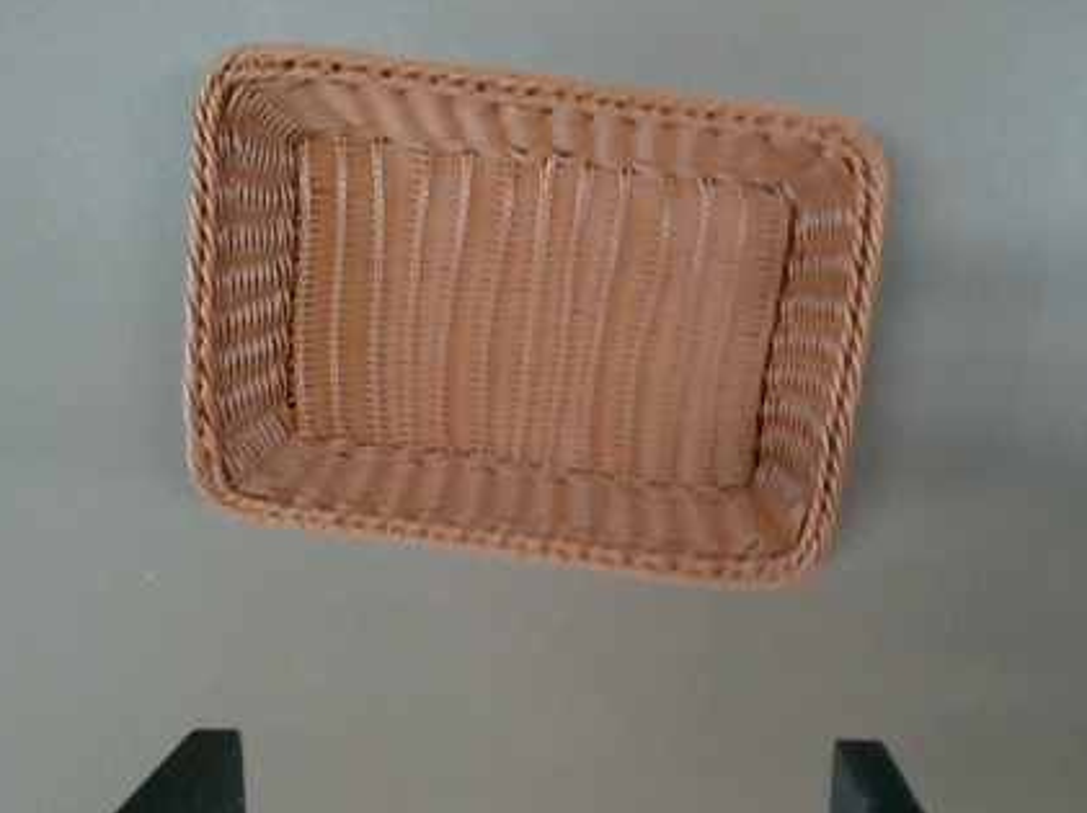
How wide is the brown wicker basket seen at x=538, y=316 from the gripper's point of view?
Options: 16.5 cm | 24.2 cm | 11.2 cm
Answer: 24.2 cm
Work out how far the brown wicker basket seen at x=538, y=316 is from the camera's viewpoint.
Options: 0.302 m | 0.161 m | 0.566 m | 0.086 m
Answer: 0.566 m
